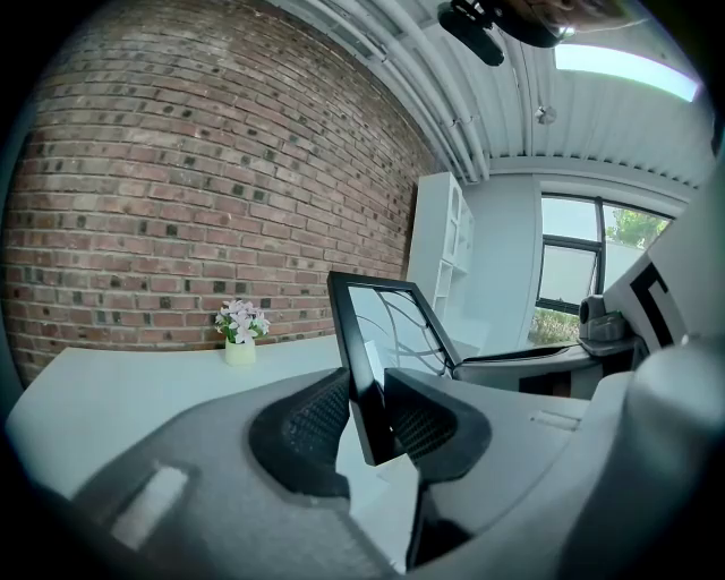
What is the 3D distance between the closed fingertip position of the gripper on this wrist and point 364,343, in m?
0.021

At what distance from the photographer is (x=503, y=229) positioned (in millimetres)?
1642

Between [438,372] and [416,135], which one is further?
[416,135]

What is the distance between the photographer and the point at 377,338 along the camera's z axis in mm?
136

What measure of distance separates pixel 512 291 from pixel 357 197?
191.3 cm

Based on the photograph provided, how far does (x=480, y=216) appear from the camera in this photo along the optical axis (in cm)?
179.4

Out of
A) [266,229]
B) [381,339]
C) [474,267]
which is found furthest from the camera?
[474,267]

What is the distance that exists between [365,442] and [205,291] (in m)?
0.654

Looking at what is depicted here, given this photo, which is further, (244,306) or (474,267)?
(474,267)

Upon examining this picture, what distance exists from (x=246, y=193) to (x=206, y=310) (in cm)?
43.5

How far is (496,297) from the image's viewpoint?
1.664m

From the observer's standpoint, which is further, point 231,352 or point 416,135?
point 416,135

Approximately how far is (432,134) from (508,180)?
1.191 meters

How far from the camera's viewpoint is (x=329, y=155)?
2.259 feet

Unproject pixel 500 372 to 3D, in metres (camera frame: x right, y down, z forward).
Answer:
(0.095, 0.060, 0.095)

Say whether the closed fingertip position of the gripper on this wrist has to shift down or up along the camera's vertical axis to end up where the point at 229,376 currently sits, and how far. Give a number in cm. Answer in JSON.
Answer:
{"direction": "down", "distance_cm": 20.5}

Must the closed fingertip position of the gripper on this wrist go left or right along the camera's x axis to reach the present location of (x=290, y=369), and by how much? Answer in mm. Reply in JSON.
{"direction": "left", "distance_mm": 247}

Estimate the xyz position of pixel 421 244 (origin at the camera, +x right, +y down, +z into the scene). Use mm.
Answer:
(412, -302, 1169)

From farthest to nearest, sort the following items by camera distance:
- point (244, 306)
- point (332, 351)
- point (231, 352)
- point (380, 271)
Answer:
point (380, 271) → point (332, 351) → point (244, 306) → point (231, 352)

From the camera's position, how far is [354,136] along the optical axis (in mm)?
758

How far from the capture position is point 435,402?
6.3cm

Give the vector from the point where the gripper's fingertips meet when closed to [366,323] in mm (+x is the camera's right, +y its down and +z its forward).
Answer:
(-6, -23, 30)

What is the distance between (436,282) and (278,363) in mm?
1007

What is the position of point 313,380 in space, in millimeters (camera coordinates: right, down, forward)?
(-30, 55, 91)

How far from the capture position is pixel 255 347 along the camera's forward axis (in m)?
0.580

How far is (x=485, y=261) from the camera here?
1.756 m

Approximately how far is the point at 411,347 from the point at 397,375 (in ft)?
0.162
